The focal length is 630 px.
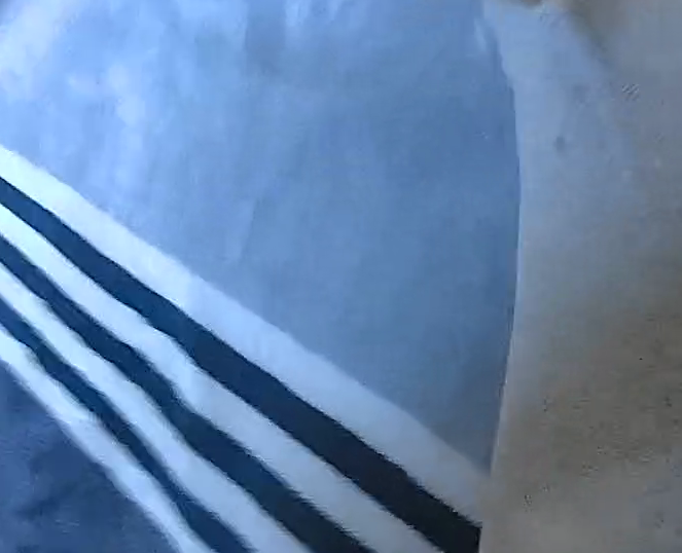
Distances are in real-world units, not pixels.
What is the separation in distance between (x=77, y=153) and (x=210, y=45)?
8.0cm

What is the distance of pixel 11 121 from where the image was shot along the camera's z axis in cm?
31.7

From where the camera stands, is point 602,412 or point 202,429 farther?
point 202,429

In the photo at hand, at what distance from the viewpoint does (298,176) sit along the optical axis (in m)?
0.19

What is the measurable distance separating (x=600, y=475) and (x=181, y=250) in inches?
5.95

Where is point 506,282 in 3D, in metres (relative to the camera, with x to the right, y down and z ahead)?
(0.040, 0.001, 0.152)

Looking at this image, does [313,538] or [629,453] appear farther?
[313,538]

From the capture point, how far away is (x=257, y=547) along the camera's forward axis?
173mm

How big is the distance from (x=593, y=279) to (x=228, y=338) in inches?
4.32

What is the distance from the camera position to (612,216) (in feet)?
0.45

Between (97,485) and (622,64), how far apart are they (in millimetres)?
219

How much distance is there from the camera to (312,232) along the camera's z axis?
185mm

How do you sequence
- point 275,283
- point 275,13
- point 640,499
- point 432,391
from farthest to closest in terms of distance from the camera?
point 275,13 > point 275,283 > point 432,391 > point 640,499

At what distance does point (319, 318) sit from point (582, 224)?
0.250 ft

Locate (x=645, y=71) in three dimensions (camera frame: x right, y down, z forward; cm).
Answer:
(7.1, -5.5, 13.9)

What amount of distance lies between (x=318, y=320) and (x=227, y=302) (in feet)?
0.11

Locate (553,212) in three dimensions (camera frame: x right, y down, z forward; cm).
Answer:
(4.9, -1.6, 14.4)

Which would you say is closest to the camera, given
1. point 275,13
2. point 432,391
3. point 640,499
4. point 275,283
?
point 640,499

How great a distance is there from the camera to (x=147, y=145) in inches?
9.33

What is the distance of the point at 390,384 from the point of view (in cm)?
16.2

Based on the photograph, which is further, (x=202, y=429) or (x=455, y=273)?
(x=202, y=429)

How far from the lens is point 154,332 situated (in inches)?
8.33

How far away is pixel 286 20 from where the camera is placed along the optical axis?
0.21 m
